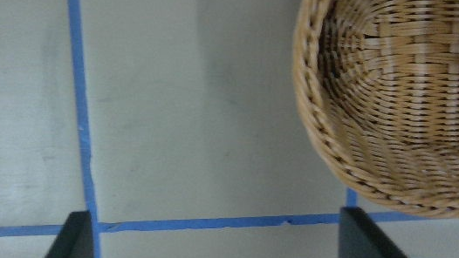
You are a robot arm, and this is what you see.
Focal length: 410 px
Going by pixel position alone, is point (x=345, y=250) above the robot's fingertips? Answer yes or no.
no
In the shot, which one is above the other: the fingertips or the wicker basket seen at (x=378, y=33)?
the wicker basket seen at (x=378, y=33)
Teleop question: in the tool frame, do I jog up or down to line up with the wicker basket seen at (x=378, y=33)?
up
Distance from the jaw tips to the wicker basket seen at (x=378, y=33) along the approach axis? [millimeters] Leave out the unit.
184
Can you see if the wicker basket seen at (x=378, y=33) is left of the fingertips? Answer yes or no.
no
